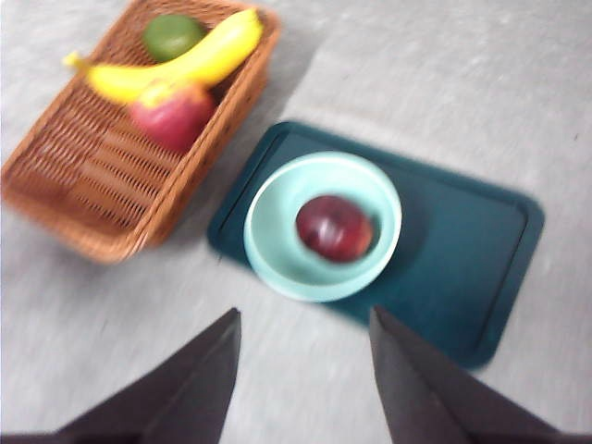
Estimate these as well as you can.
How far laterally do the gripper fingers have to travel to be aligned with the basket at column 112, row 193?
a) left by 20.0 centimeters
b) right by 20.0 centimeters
a
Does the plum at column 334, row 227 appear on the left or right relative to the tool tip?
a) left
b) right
b
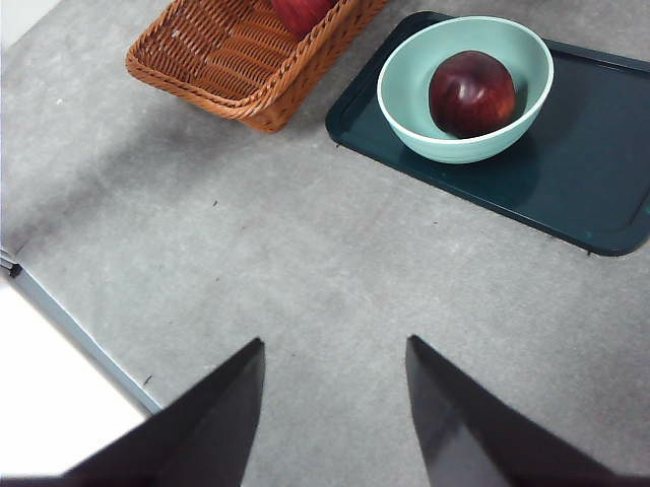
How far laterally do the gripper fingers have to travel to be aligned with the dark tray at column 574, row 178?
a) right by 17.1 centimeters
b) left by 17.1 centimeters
a
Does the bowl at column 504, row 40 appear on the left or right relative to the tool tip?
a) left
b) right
b
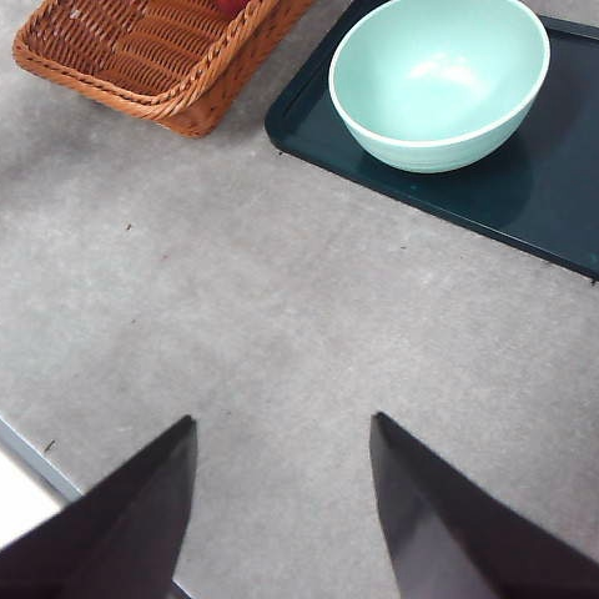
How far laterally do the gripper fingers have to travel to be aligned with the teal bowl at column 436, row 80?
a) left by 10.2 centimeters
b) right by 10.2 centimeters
b
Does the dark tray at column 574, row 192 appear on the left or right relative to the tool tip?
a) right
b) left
a
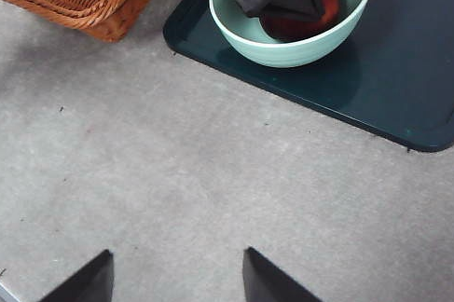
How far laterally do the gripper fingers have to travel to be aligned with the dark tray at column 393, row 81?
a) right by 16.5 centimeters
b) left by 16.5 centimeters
a
